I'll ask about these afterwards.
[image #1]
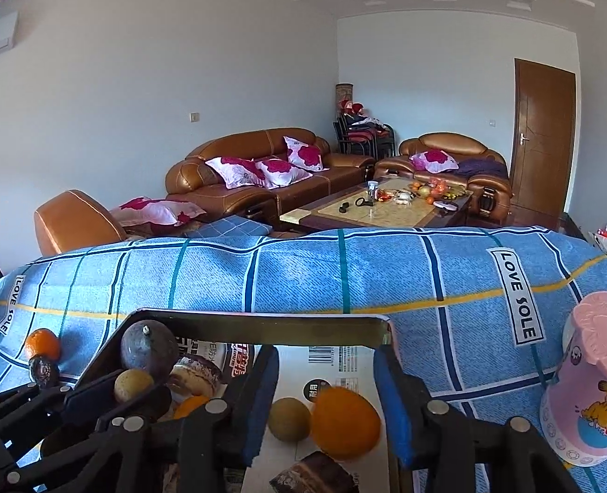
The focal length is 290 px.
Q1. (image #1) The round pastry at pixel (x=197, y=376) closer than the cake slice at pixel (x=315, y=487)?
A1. No

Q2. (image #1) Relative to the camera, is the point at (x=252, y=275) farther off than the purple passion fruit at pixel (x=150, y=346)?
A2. Yes

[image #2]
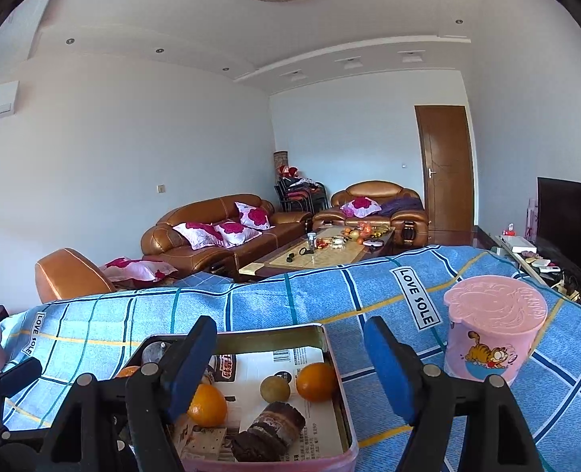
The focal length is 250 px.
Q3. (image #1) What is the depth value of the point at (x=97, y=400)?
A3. 11.2 centimetres.

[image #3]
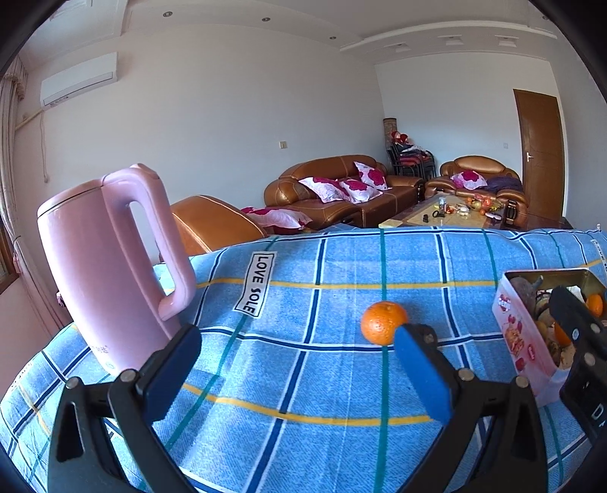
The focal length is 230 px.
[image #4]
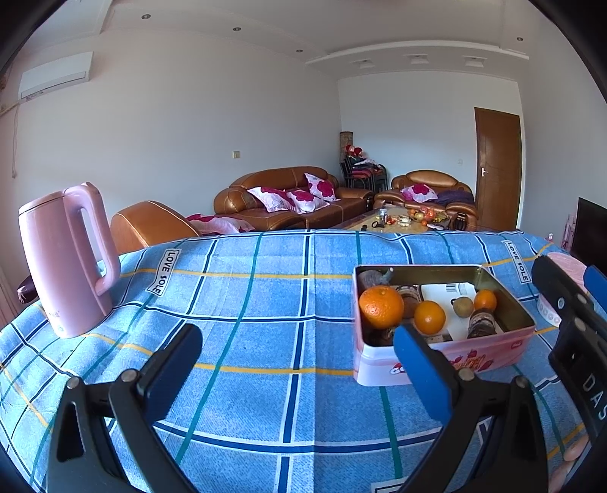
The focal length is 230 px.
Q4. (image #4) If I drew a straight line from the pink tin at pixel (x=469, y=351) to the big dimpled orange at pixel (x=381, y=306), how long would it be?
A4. That's roughly 9.6 centimetres.

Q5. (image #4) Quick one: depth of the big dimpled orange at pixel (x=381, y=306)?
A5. I'd estimate 20.1 centimetres.

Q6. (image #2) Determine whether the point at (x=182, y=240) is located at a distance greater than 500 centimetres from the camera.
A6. No

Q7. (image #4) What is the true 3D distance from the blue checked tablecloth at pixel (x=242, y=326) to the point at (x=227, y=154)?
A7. 265.0 centimetres or so.

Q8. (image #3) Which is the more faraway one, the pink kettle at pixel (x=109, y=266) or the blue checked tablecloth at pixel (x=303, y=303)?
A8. Farther: the blue checked tablecloth

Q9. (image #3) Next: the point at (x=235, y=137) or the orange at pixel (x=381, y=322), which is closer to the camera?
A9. The orange at pixel (x=381, y=322).

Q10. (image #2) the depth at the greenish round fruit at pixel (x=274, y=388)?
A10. 18.1 centimetres from the camera.

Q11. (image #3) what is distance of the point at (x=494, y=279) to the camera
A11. Around 21.3 centimetres.

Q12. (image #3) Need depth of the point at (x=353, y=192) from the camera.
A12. I'd estimate 230.3 centimetres.

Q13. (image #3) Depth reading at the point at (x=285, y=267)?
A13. Depth: 29.9 centimetres.

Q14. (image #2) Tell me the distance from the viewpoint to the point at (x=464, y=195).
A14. Approximately 336.4 centimetres.

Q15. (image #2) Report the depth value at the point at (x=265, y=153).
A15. About 424.4 centimetres from the camera.

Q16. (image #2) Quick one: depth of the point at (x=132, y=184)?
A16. 217.7 centimetres.

